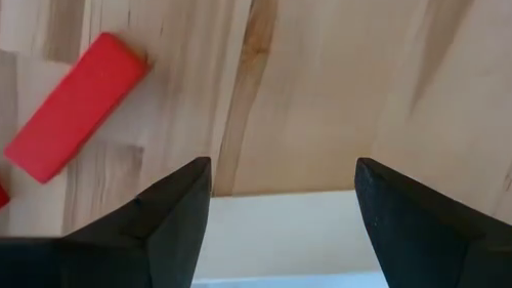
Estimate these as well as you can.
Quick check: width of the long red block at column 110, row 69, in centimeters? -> 3 cm
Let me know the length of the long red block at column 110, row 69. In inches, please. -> 3 in
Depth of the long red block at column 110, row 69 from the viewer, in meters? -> 0.17 m
